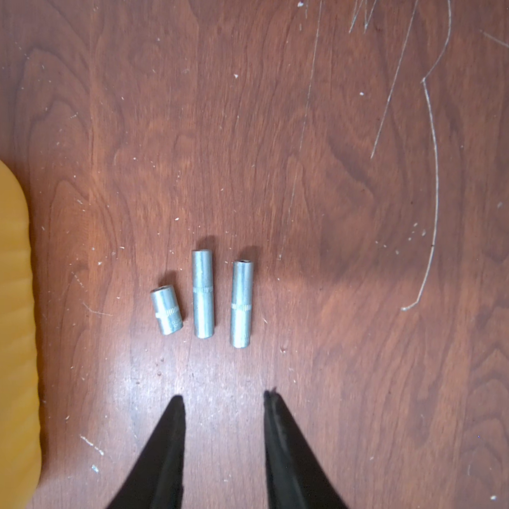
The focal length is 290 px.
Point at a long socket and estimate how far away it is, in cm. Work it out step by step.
Position in the image: (201, 257)
Edge pixels: (201, 250), (204, 338)
Size in pixels = sqrt((204 - 201)**2 + (338 - 250)**2) = 88 px
True size ~ 4.7 cm
Depth = focal length * true size / size in pixels = 290 * 4.7 / 88 = 15.5 cm
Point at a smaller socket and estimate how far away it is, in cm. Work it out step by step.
Position in the image: (164, 299)
Edge pixels: (160, 287), (173, 332)
Size in pixels = sqrt((173 - 160)**2 + (332 - 287)**2) = 47 px
True size ~ 2.5 cm
Depth = focal length * true size / size in pixels = 290 * 2.5 / 47 = 15.4 cm
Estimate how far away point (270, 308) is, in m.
0.16
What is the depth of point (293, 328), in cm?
16.4
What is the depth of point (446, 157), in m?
0.15
